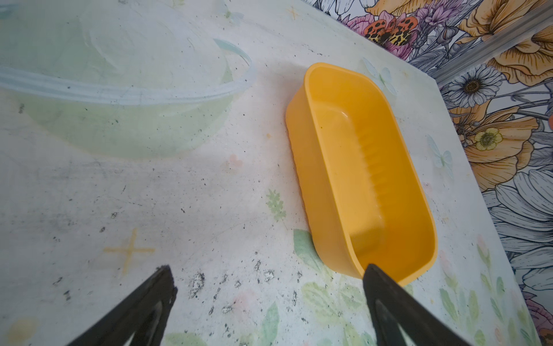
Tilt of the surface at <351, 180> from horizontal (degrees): 1
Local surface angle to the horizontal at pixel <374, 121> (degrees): 87
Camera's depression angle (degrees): 56
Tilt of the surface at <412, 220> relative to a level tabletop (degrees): 89
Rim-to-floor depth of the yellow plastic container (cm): 6.5
